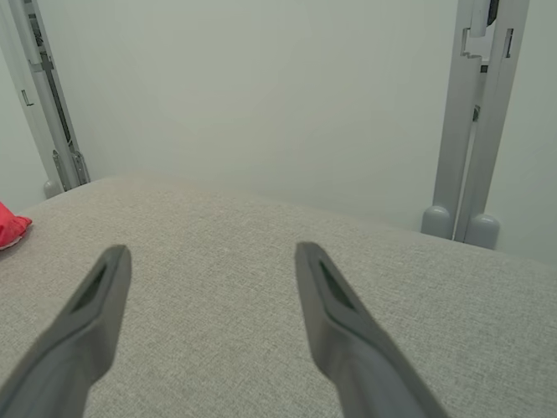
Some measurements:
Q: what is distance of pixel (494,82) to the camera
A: 62.0 cm, roughly.
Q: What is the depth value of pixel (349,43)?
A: Maybe 69.0 cm.
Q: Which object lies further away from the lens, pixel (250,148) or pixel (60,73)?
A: Pixel (60,73), I'd say.
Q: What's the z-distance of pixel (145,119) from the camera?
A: 100.0 cm.
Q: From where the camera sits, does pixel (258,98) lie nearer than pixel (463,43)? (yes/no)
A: no
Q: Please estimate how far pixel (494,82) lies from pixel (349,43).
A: Approximately 21.1 cm.
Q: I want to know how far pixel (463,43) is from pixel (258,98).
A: It comes to 34.8 cm.
